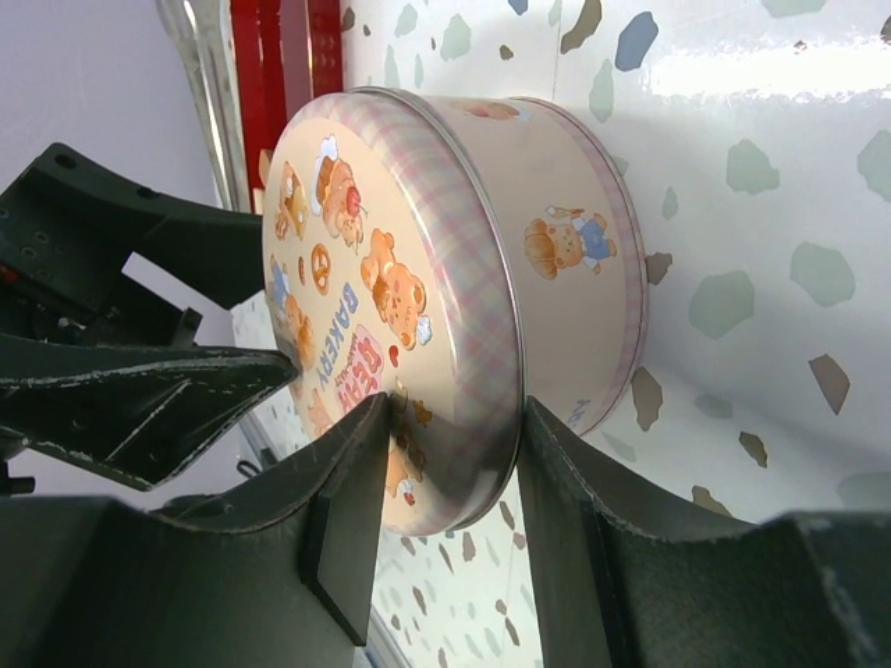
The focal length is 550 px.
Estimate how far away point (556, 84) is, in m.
0.18
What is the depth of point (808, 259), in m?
0.13
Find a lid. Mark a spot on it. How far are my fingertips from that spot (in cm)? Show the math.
Where the fingertips would meet: at (451, 408), depth ≈ 14.9 cm
Lid: at (387, 291), depth ≈ 13.3 cm
Ahead = object depth - fingertip depth = 13.3 - 14.9 = -1.6 cm
Right of the fingertips ≈ -1.5 cm
Down from the fingertips ≈ -3.0 cm
Straight-line distance = √(ahead² + right² + down²) = √((-1.6)² + (-1.5)² + (-3.0)²) = 3.7 cm
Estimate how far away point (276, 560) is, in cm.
5.5
